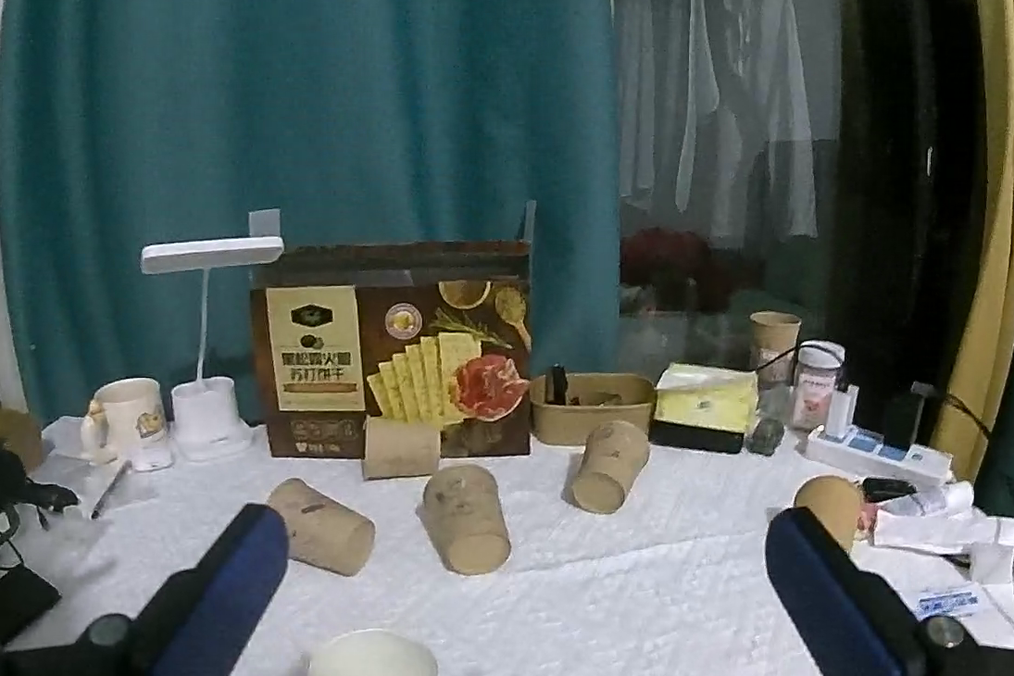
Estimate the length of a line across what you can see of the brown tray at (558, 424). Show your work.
Actual size: about 15.0 cm
Opposite edges: (532, 409), (653, 409)
Size in pixels = 653 - 532 = 121 px
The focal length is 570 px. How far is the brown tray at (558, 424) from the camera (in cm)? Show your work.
Distance = focal length * actual size / size in pixels = 570 * 15.0 / 121 = 70.7 cm
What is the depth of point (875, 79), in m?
1.014
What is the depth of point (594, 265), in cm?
71.6
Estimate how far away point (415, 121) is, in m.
0.694
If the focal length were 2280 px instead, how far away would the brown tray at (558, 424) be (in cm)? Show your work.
Distance = focal length * actual size / size in pixels = 2280 * 15.0 / 121 = 282.6 cm
